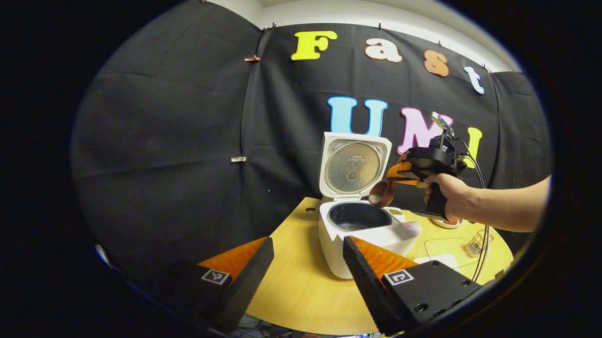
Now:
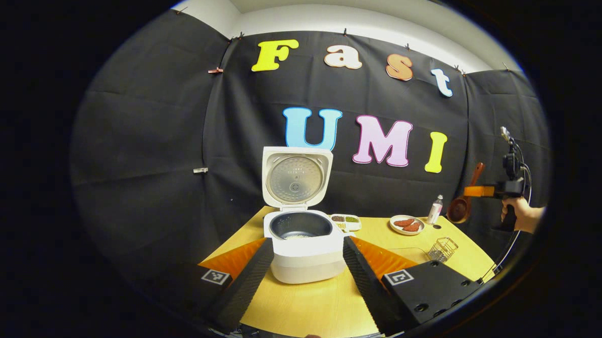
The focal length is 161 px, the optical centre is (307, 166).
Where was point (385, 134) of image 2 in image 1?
[428, 127]
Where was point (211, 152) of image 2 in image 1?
[250, 140]
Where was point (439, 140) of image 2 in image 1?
[475, 136]
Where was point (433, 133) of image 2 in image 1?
[470, 129]
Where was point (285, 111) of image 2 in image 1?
[330, 100]
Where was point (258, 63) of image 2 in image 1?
[297, 52]
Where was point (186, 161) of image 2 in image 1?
[223, 149]
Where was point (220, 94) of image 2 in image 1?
[258, 81]
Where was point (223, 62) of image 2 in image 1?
[259, 50]
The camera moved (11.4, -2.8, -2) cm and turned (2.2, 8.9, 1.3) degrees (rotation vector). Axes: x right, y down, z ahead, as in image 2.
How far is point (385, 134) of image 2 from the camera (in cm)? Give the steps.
In image 1: (428, 127)
Lens distortion: too large to triangulate
Estimated depth ~ 83.0 cm
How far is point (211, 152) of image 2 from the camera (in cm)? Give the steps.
In image 1: (250, 140)
Lens distortion: too large to triangulate
Estimated depth ~ 87.4 cm
